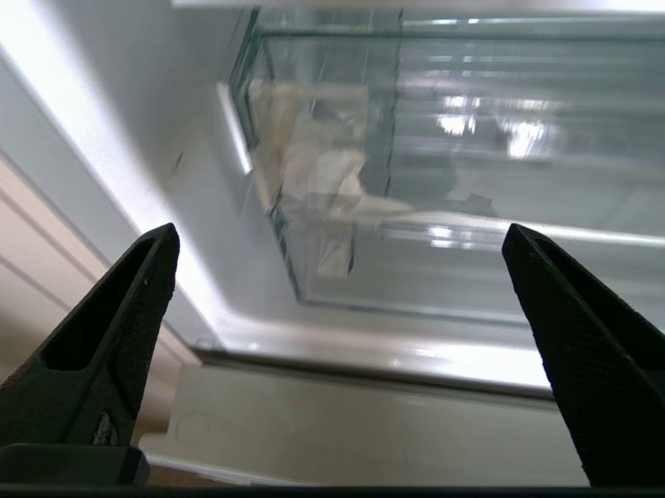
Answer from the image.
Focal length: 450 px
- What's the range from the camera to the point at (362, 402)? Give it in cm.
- 28.0 cm
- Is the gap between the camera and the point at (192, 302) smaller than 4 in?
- no
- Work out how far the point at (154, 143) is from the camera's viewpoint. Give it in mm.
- 151 mm
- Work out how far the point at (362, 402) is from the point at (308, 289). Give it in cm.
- 8.0 cm
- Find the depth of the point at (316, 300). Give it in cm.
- 26.1 cm
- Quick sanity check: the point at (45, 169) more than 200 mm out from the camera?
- no
